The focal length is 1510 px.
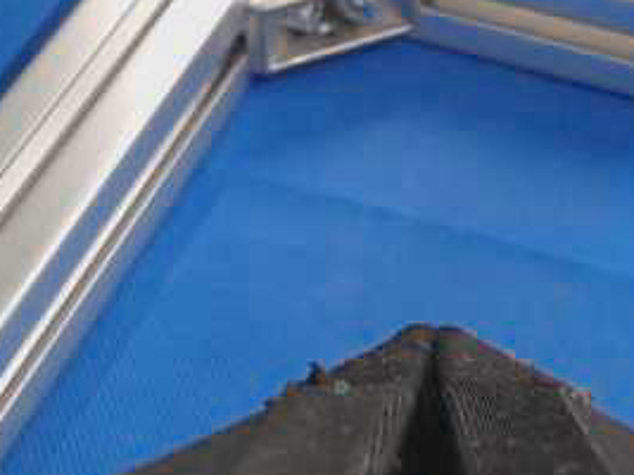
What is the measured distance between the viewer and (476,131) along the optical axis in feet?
1.10

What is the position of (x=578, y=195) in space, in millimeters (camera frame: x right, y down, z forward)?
(56, -9, 321)

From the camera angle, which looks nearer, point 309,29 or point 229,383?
point 229,383

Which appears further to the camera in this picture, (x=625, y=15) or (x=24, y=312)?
(x=625, y=15)

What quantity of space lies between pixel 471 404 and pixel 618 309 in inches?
7.23

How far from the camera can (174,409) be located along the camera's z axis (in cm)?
28.2

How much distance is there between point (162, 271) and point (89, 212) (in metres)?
0.02

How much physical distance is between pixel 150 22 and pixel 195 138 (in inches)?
1.12

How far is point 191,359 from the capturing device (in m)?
0.29

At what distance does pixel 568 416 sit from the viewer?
0.377 feet

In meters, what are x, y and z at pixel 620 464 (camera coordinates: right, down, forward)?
(0.020, 0.015, 0.100)

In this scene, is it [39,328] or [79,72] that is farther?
[79,72]

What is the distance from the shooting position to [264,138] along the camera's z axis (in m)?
0.33

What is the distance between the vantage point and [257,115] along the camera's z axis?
339 mm

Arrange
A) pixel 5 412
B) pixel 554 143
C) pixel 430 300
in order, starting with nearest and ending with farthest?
pixel 5 412
pixel 430 300
pixel 554 143

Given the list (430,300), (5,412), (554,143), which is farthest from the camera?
(554,143)

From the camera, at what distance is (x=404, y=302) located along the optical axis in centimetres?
30.0

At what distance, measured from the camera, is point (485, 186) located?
32.3 centimetres

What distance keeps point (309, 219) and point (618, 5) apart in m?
0.08

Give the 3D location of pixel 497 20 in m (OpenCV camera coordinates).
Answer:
(0.041, -0.050, 0.347)

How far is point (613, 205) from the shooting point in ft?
1.05

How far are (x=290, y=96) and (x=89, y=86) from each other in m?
0.05

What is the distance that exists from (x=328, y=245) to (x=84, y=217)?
0.05m
